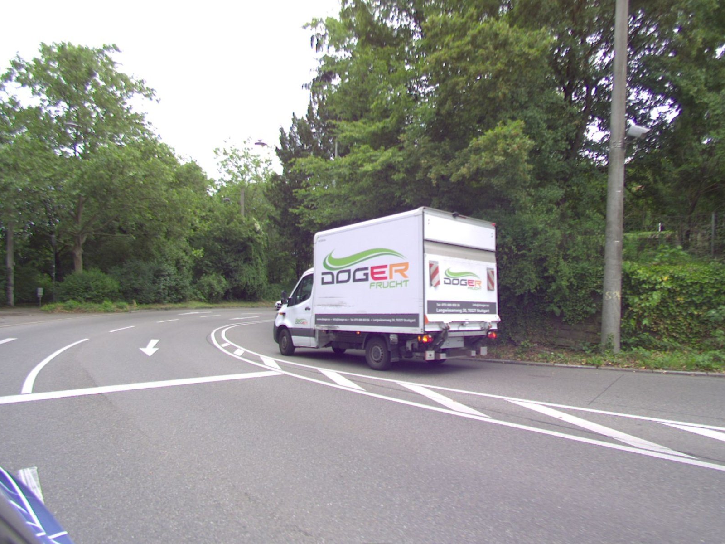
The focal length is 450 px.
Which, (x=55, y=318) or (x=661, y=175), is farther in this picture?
(x=55, y=318)

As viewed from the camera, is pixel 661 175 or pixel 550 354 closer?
pixel 550 354

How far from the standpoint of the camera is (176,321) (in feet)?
91.3

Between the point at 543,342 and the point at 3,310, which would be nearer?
the point at 543,342

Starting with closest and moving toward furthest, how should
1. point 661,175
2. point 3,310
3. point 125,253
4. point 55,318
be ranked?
point 661,175 → point 55,318 → point 3,310 → point 125,253

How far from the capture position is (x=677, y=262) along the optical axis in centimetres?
948

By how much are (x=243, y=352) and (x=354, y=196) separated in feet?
19.6

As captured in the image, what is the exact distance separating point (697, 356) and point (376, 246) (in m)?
6.60

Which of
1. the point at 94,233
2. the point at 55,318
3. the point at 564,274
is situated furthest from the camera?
the point at 94,233

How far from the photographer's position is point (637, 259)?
35.8ft

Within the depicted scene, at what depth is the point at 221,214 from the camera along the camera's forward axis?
4435cm

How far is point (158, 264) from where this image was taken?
113ft

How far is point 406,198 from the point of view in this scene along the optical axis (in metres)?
13.1

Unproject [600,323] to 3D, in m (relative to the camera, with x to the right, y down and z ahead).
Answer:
(5.39, 1.14, 10.02)

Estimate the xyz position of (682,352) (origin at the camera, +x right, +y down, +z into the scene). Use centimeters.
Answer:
(650, 160, 895)

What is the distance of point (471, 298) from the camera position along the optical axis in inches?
310

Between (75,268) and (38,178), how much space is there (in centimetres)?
1579

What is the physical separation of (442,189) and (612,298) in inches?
204

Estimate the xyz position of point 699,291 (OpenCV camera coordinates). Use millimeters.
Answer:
(6809, 381, 8881)

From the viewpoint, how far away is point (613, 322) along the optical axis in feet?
30.4

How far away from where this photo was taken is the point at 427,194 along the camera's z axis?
12.3 m

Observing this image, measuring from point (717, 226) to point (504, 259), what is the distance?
6.65 metres

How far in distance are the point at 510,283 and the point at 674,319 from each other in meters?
3.66
